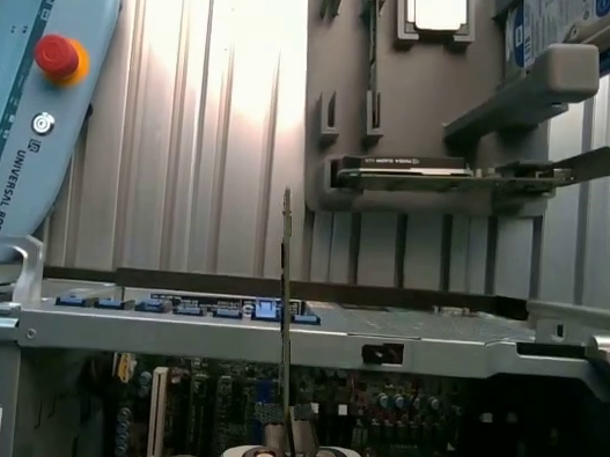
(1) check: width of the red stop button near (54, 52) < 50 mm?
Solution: Yes.
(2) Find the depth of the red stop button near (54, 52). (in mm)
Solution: About 326 mm.
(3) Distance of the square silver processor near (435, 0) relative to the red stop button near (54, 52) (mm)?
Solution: About 304 mm.
